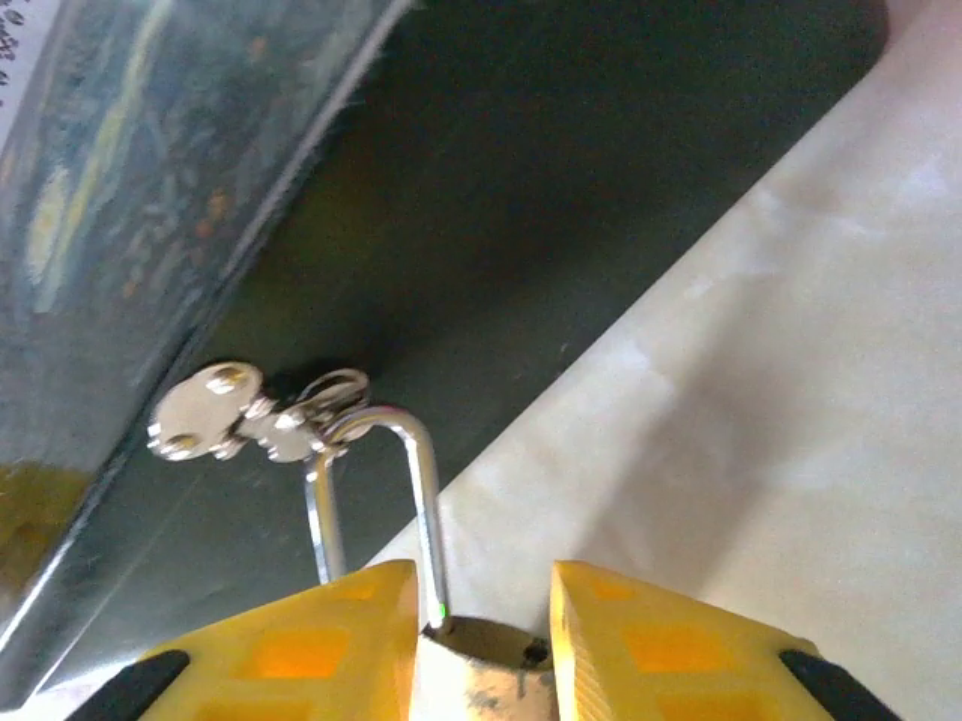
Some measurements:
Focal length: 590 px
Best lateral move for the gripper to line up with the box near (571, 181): right.
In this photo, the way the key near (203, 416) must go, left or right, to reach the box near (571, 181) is right.
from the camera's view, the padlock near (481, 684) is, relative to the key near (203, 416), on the right.
